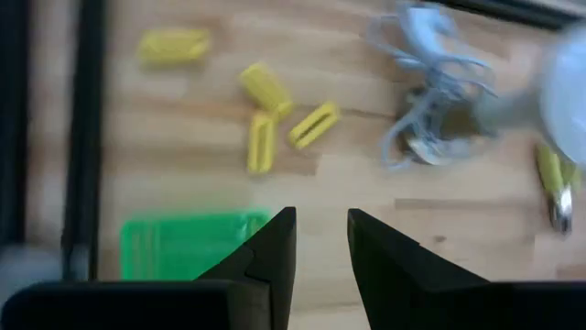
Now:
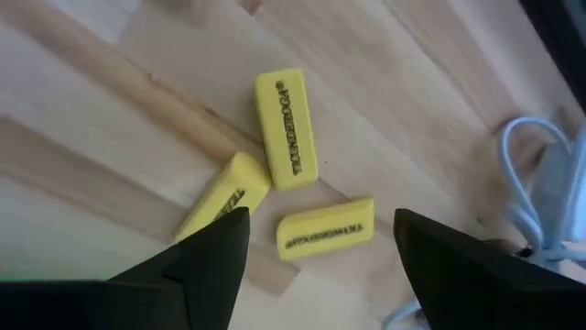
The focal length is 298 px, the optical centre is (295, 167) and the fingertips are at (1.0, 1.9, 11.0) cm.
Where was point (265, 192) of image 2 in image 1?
[271, 121]
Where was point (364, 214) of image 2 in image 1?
[326, 107]
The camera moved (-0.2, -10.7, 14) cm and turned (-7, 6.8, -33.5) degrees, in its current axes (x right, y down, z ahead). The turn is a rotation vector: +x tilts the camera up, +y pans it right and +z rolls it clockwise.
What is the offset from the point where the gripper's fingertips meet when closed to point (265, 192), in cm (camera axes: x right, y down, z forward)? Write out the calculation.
Match in image 1: (271, 121)
Lens distortion: small
With the camera's turn undone = (271, 121) rotated by (7, -6.8, 33.5) degrees = (277, 68)
Parallax in y = 68 - 192 = -124 px
Pixels from centre = 68 - 167 = -99 px
Depth = (focal length * move down - pixels from centre * move ahead) / parallax = (298 * (-10.7) - (-99) * 14) / (-124) = (-3188.6 - (-1386)) / (-124) = -1802.6 / (-124) = 14.5 cm
Right of the camera = (x - centre x) * depth / focal length = (265 - 295) * 14.5 / 298 = -1.5 cm
Down from the camera = (y - centre y) * depth / focal length = (192 - 167) * 14.5 / 298 = 1.2 cm
Offset = (right, down, depth) - fingertips = (-1.5, 1.2, 14.5) - (1.0, 1.9, 11.0) = (-2.5, -0.7, 3.5) cm
Between the fingers? no
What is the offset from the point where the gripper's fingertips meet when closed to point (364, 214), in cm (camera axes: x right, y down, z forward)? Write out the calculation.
Match in image 1: (326, 107)
Lens distortion: small
With the camera's turn undone = (326, 107) rotated by (7, -6.8, 33.5) degrees = (332, 89)
Parallax in y = 89 - 214 = -125 px
Pixels from centre = 89 - 167 = -78 px
Depth = (focal length * move down - pixels from centre * move ahead) / parallax = (298 * (-10.7) - (-78) * 14) / (-125) = (-3188.6 - (-1092)) / (-125) = -2096.6 / (-125) = 16.8 cm
Right of the camera = (x - centre x) * depth / focal length = (364 - 295) * 16.8 / 298 = 3.9 cm
Down from the camera = (y - centre y) * depth / focal length = (214 - 167) * 16.8 / 298 = 2.6 cm
Offset = (right, down, depth) - fingertips = (3.9, 2.6, 16.8) - (1.0, 1.9, 11.0) = (2.9, 0.7, 5.8) cm
Between the fingers? no
